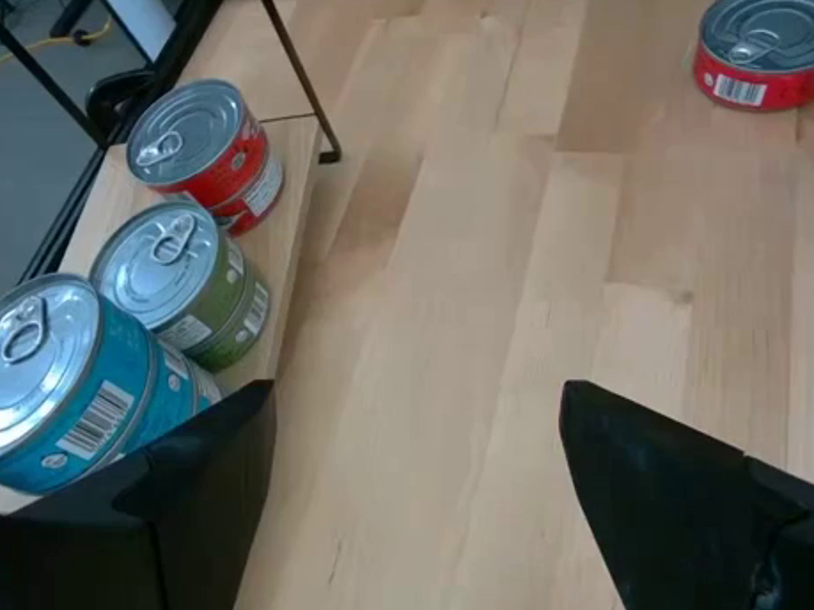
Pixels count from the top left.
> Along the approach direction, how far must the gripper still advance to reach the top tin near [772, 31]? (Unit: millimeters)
299 mm
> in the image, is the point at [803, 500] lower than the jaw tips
yes
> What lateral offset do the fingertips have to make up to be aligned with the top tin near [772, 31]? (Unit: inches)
right 9.8 in
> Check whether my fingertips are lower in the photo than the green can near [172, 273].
yes
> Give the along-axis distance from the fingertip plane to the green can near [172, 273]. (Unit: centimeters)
20.0 cm
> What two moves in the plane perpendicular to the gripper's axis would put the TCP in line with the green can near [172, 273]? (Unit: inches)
left 4.3 in, down 1.2 in
